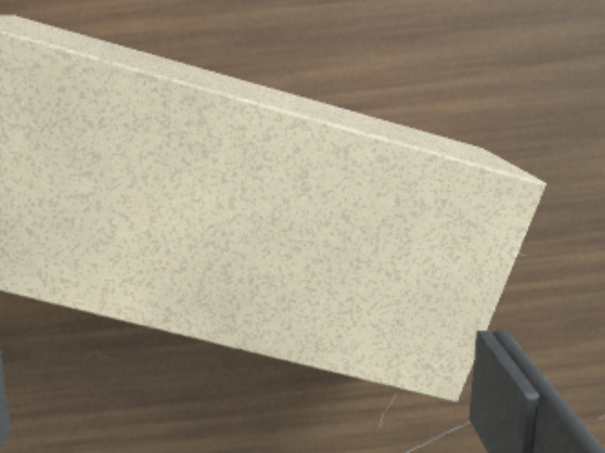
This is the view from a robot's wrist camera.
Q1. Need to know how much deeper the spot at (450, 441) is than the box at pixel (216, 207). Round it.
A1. 10 centimetres.

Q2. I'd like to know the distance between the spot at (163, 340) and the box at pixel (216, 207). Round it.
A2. 9 centimetres.

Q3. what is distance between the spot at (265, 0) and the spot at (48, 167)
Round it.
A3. 9 centimetres.

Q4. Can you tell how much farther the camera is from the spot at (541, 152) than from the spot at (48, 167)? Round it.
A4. 7 centimetres.

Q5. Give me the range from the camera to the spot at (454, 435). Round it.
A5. 29 centimetres.

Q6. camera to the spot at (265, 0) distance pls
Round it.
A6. 23 centimetres.

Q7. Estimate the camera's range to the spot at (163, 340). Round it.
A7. 27 centimetres.

